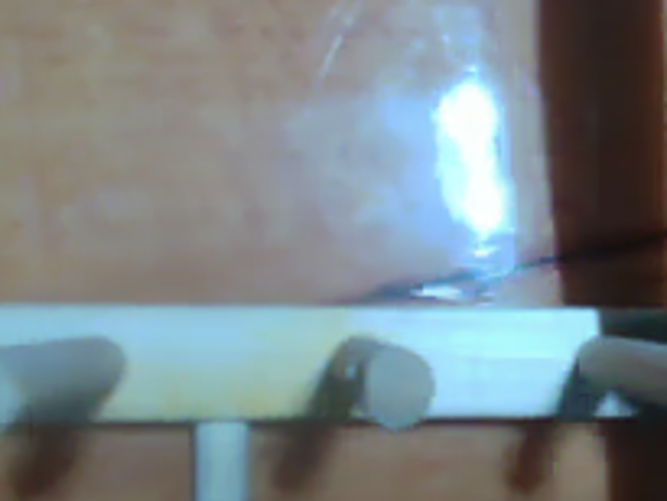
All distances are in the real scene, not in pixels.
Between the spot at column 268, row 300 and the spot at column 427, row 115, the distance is 4 centimeters.
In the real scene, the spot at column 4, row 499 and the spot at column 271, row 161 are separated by 8 centimeters, point to point.
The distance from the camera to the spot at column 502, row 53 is 27 centimeters.
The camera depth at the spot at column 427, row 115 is 27 centimeters.
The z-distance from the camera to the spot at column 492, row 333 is 26 centimeters.
